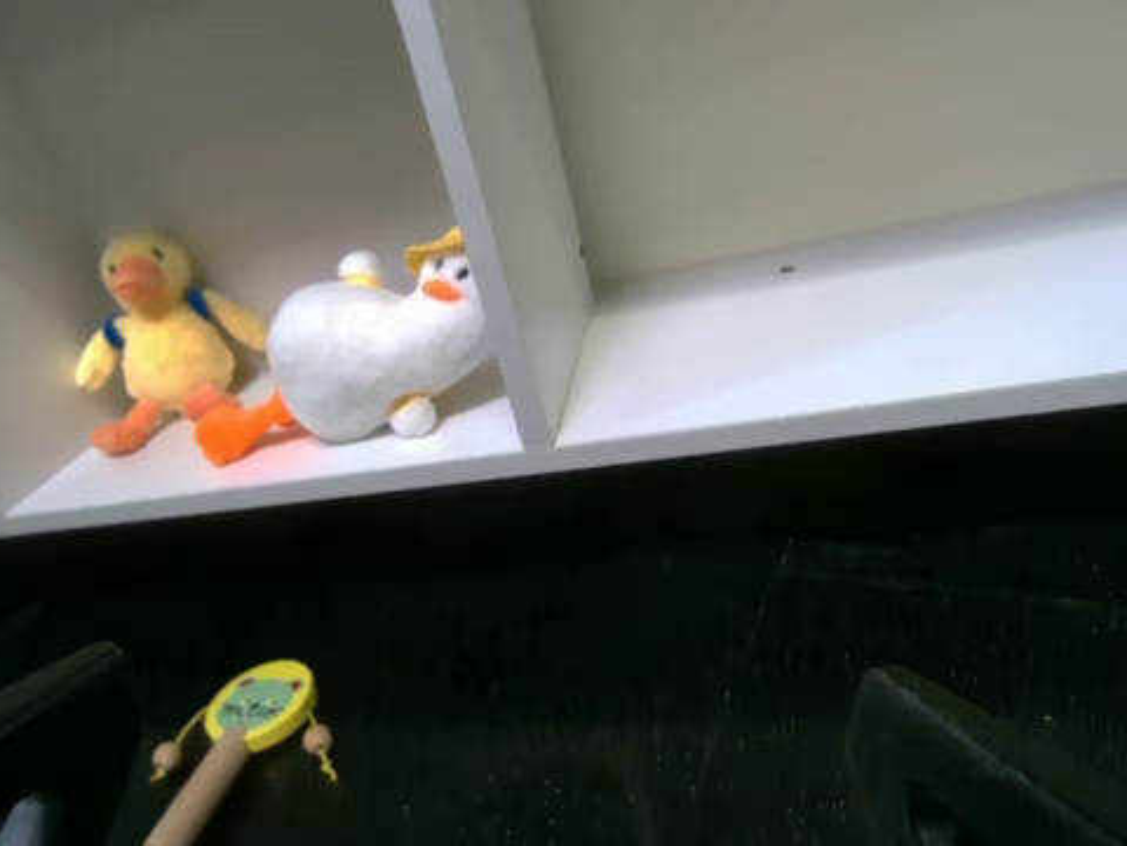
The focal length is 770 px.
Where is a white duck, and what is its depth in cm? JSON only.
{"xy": [374, 348], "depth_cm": 30.8}
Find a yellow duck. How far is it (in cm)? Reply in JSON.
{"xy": [181, 360], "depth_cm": 39.5}
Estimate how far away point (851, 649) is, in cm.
26.8
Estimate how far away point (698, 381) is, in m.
0.296
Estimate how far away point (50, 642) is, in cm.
42.2
